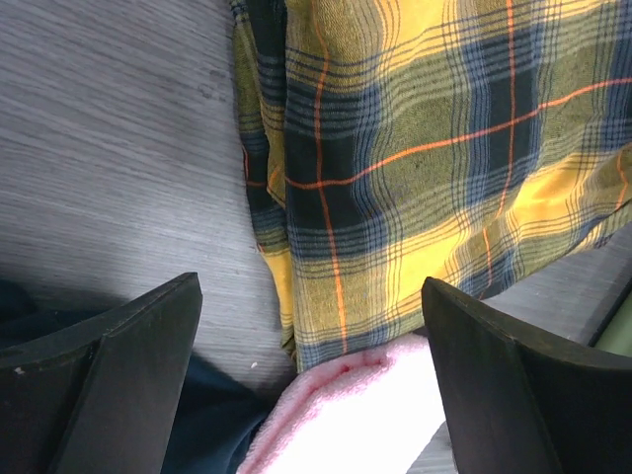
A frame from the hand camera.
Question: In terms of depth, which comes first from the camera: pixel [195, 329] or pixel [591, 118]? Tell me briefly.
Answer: Looks like pixel [195, 329].

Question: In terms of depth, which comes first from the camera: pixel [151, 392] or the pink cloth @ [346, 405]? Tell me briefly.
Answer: Looks like pixel [151, 392].

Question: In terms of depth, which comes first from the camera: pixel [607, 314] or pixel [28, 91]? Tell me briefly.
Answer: Looks like pixel [28, 91].

